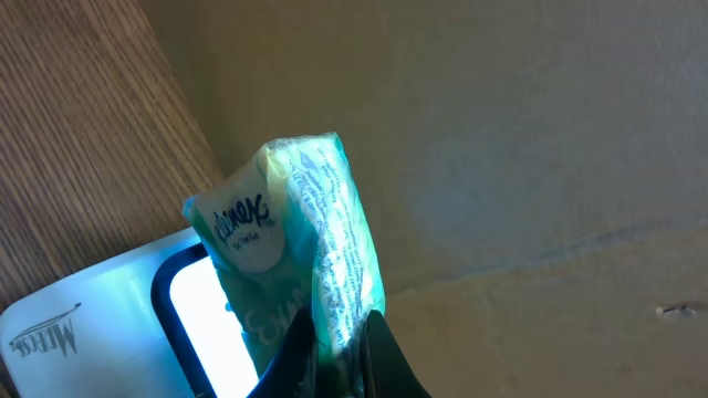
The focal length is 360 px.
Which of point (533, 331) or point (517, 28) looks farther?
point (533, 331)

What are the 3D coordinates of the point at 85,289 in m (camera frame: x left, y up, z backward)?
(0.089, -0.031, -0.120)

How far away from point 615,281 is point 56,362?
0.249 metres

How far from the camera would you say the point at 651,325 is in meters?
0.183

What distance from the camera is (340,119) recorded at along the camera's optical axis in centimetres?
23.3

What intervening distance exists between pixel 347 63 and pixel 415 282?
0.146m

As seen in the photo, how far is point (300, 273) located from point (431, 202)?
0.152 metres

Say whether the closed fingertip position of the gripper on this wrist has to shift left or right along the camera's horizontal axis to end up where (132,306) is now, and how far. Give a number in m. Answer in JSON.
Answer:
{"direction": "left", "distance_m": 0.075}

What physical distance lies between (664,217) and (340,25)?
202mm

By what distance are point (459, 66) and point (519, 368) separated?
0.183 meters

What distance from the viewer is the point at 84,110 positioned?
195mm

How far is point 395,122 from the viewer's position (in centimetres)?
21.8

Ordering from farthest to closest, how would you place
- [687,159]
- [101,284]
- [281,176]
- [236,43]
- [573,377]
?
[236,43], [573,377], [687,159], [101,284], [281,176]

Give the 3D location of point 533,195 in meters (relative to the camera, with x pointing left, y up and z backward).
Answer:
(-0.099, 0.001, -0.193)

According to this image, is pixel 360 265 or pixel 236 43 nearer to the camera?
pixel 360 265

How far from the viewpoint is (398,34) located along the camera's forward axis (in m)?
0.207

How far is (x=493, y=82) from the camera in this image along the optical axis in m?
0.191

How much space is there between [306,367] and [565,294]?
0.186 metres

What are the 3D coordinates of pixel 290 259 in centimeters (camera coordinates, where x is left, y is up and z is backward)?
(1.4, -1.4, -8.1)

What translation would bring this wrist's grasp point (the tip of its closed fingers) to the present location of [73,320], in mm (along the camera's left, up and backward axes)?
(93, -7, -25)

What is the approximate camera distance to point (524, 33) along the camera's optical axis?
18.0 cm

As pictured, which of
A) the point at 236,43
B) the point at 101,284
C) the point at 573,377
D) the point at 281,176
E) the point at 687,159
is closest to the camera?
the point at 281,176

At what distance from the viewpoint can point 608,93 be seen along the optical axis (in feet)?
0.558

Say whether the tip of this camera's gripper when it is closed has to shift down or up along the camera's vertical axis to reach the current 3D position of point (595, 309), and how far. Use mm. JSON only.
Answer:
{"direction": "down", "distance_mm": 26}

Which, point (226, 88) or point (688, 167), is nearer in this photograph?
point (688, 167)

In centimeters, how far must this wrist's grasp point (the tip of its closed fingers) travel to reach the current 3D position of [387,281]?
15.3

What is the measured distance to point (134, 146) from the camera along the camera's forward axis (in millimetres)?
211
